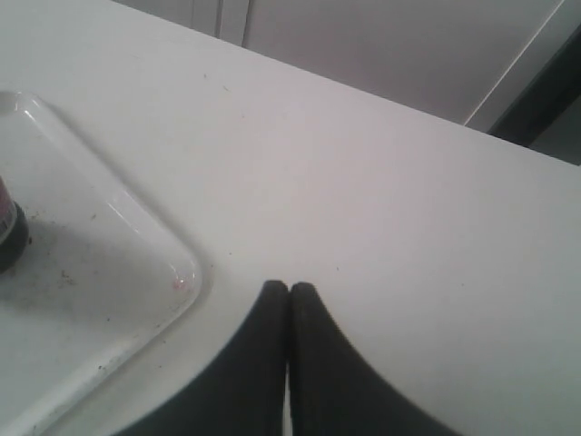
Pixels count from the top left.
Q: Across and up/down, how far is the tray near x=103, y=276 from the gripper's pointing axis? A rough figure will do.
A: Shift 13 centimetres left and 10 centimetres down.
